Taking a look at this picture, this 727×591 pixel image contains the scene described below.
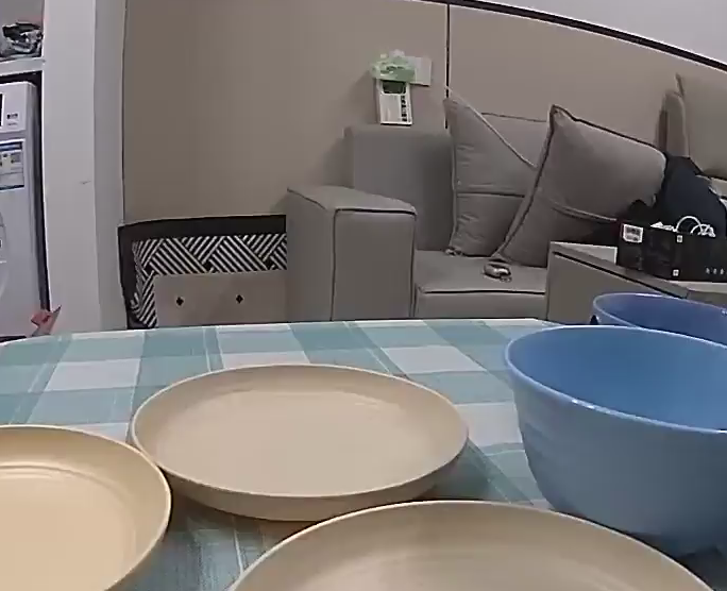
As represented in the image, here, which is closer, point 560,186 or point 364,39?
point 560,186

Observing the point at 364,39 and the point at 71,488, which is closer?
the point at 71,488

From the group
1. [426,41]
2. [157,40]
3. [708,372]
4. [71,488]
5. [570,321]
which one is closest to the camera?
[71,488]

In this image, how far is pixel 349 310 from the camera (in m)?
1.389

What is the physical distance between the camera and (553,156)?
1.652 meters

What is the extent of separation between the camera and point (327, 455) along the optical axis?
15.26 inches

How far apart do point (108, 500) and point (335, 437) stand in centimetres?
16.1

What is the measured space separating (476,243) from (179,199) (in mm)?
930

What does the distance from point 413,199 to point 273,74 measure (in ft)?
1.943

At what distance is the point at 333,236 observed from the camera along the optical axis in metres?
1.348

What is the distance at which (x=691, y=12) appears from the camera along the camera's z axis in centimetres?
227.8

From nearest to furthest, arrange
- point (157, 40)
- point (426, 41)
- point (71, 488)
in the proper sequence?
point (71, 488)
point (157, 40)
point (426, 41)

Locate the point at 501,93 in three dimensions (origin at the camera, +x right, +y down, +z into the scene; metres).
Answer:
(0.478, -0.710, 2.156)

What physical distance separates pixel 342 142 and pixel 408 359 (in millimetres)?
1588

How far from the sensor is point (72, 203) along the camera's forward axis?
1.437 meters

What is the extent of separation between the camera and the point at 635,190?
5.605ft

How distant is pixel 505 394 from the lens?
0.513m

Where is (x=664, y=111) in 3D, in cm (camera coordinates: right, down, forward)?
(117.6, -76.0, 230.3)

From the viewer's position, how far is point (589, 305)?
1.119 m

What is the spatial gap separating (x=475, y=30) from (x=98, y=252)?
143.5 cm

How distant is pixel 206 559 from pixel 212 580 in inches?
0.72

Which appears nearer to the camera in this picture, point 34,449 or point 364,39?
point 34,449

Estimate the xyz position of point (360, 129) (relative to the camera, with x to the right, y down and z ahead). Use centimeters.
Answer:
(-0.2, -51.7, 198.1)
